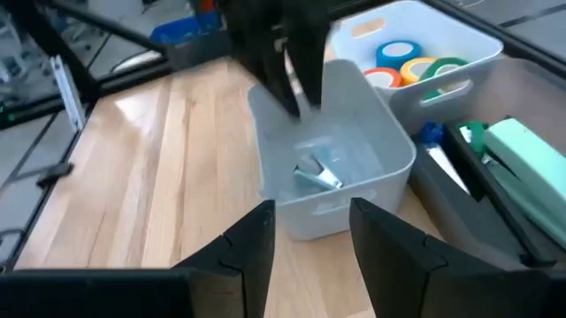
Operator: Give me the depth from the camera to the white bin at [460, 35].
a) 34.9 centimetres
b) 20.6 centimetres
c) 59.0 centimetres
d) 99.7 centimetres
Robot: a) 34.9 centimetres
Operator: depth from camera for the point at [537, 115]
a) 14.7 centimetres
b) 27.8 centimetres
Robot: b) 27.8 centimetres
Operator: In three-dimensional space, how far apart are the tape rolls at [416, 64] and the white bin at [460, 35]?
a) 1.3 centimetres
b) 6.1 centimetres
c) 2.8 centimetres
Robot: b) 6.1 centimetres
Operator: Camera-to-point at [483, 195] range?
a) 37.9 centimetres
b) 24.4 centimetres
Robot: b) 24.4 centimetres
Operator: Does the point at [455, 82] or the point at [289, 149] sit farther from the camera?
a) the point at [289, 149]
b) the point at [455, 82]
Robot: a) the point at [289, 149]
